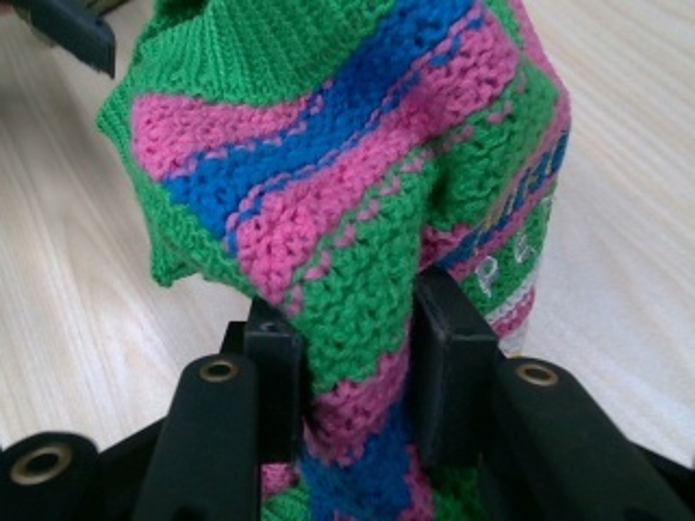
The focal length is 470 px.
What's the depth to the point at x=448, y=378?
7.4 cm
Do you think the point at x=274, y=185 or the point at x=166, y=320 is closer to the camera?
the point at x=274, y=185
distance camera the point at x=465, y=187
8.2 cm
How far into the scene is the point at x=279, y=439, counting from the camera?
7.5 cm
